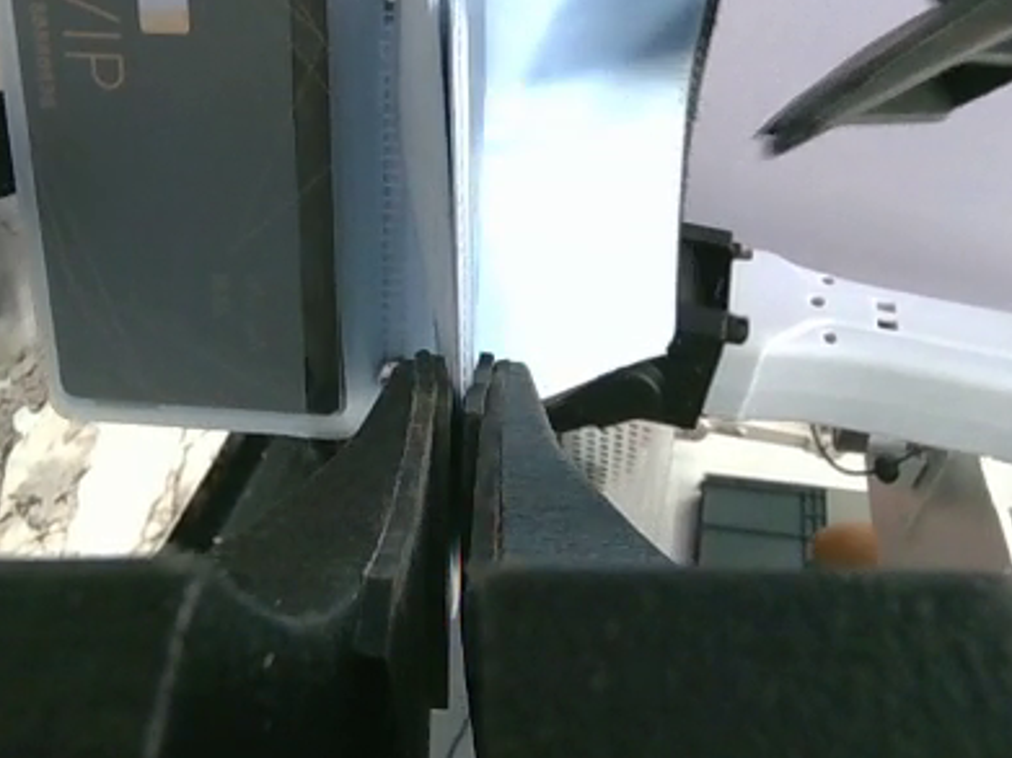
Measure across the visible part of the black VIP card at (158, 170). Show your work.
Real size ≈ 5.2 cm
Edges: (33, 176), (328, 163)
Size in pixels = √((328 − 33)² + (176 − 163)²) = 295 px
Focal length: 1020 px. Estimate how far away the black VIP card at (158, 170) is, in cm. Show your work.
Depth = focal length × real size / size in pixels = 1020 × 5.2 / 295 = 18.0 cm
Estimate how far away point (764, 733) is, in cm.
3.0
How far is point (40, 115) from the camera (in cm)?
17.1
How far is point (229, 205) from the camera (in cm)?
17.3
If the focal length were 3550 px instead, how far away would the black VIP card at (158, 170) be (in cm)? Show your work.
Depth = focal length × real size / size in pixels = 3550 × 5.2 / 295 = 62.6 cm
